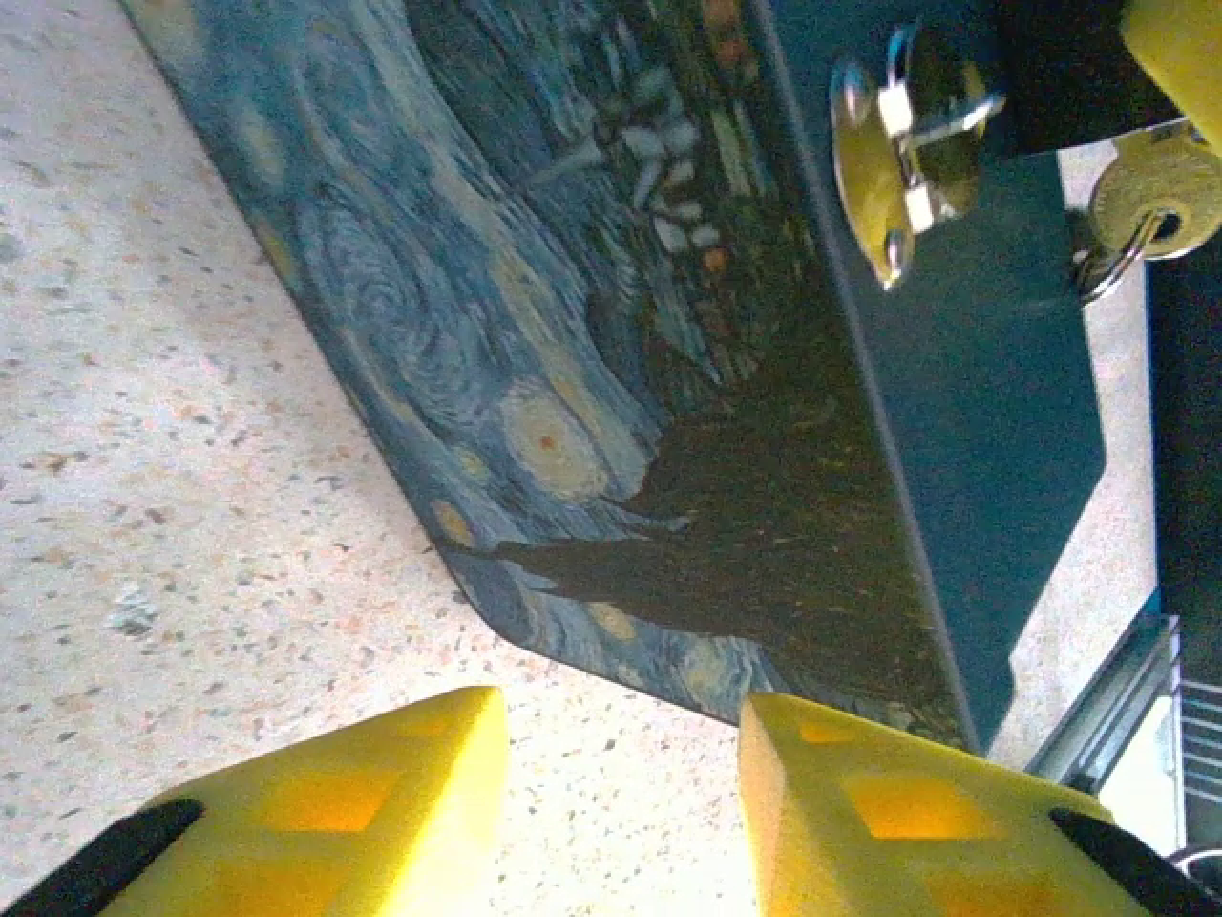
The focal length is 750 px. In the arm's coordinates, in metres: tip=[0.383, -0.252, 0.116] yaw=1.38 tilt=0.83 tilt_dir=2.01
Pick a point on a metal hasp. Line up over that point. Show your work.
Metal hasp: at (905, 138)
Spot straight below the gripper: (327, 598)
Error right in the image ≈ 0.016 m
Error up in the image ≈ 0.069 m
Image right, in the arm's axes = (cos(yaw), sin(yaw)) = (cos(1.38), sin(1.38)) = (0.190, 0.982)
Image up, in the arm's axes = (-sin(yaw), cos(yaw)) = (-0.982, 0.190)
Move = error right * image right + error up * image up = 0.016 * (0.190, 0.982) + 0.069 * (-0.982, 0.190) = (-0.065, 0.029) m
Goal = tip + move = (0.383, -0.252) + (-0.065, 0.029) = (0.318, -0.223) m
Distance to move = sqrt((-0.065)^2 + 0.029^2) = 0.071 m
Lined up before moving (within 0.02 m)? 0.071 >= 0.02, so no
